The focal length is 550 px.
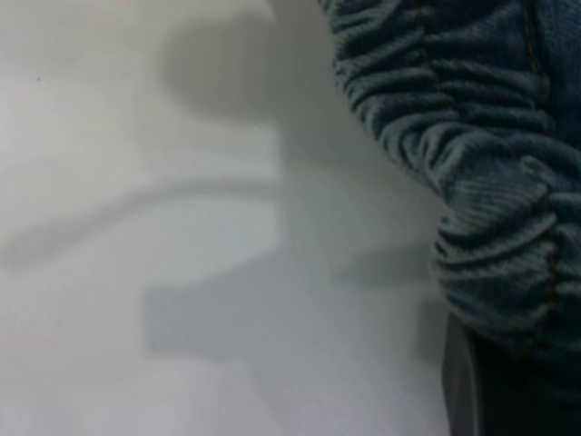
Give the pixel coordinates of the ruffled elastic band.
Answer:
(490, 181)

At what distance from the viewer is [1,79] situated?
0.795ft
